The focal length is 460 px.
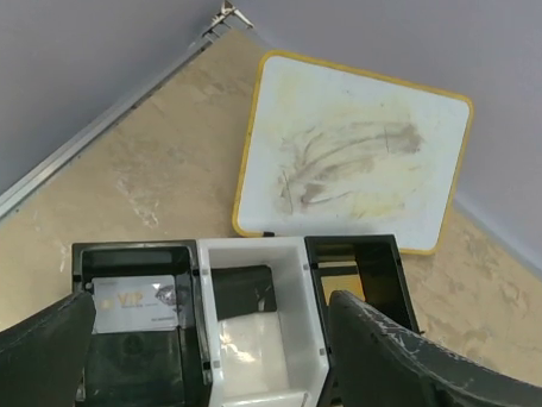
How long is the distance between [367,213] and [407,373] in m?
0.52

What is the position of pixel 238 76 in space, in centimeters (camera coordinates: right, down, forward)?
(-4.9, -18.3, 67.8)

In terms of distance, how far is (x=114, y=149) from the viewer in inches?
21.97

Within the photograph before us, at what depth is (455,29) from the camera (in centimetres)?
57.9

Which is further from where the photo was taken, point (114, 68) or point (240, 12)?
point (240, 12)

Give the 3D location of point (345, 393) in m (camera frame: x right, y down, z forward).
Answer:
(0.020, 0.051, 0.125)

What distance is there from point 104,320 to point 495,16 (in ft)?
1.79

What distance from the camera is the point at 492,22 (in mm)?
552

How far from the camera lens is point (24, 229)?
0.48 m

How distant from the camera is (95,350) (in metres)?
0.46

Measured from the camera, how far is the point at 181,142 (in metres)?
0.60

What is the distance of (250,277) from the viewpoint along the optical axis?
544 mm

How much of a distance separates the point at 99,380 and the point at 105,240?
0.492 ft

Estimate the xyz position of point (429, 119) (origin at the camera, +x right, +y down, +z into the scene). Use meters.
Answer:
(0.197, -0.104, 0.598)

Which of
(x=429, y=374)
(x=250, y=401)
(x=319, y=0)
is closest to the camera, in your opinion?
(x=429, y=374)

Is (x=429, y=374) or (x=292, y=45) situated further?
(x=292, y=45)

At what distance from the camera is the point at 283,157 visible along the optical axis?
0.54m

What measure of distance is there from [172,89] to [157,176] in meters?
0.14

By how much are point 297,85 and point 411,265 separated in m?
0.30

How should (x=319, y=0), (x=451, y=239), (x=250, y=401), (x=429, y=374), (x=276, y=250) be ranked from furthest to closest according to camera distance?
(x=451, y=239)
(x=319, y=0)
(x=276, y=250)
(x=250, y=401)
(x=429, y=374)

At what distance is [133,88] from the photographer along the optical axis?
637 mm

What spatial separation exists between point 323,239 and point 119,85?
33.6 centimetres

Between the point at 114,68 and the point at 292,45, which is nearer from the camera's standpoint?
the point at 114,68
